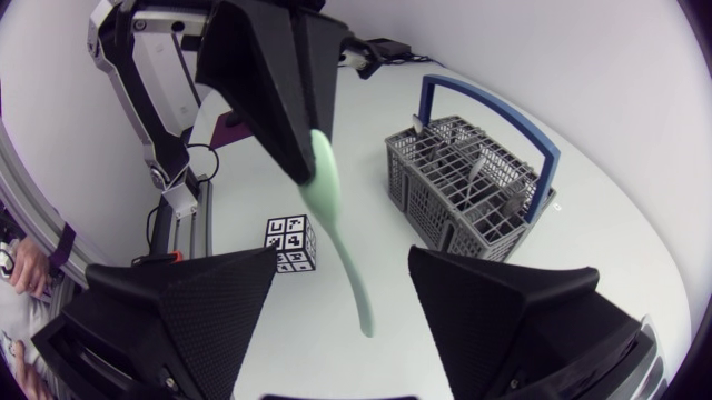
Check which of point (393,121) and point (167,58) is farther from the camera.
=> Point (167,58).
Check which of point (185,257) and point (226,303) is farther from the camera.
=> Point (185,257).
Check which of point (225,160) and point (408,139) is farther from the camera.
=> Point (225,160).
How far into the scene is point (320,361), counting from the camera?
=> 0.260 metres.
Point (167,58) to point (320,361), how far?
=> 2.957 metres.
